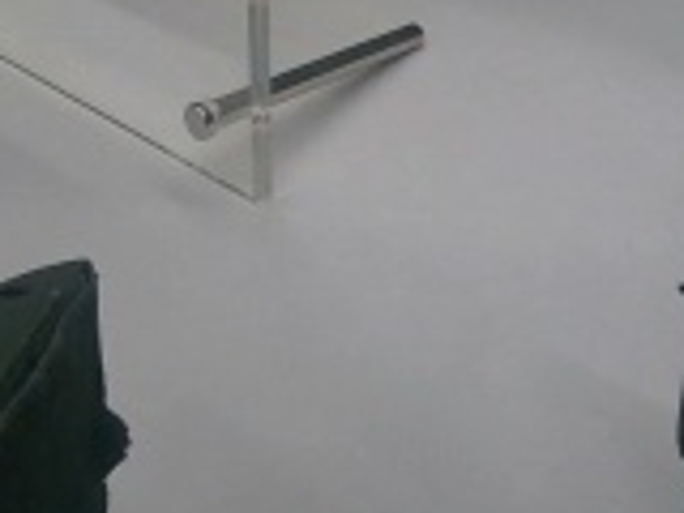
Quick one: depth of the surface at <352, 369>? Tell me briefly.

Depth: 160 mm.

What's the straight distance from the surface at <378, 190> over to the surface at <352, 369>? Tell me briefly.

Around 47 mm, point to point.

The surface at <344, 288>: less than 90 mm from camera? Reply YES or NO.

NO.

